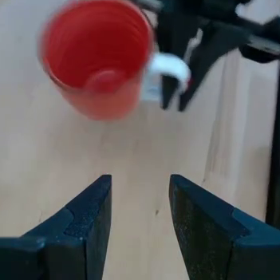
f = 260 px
Which way should the end effector shift to line up with the red mug at 96,57, left or right? Return JSON. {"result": "left"}
How far should I advance the hand so its fingertips are level with the red mug at 96,57? (Unit: inches) Return JSON. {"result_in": 5.7}
Up-down offset from the TCP line to the red mug at 96,57, per the wrist camera? (Unit: inches) Return JSON. Positive means down. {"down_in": -1.8}
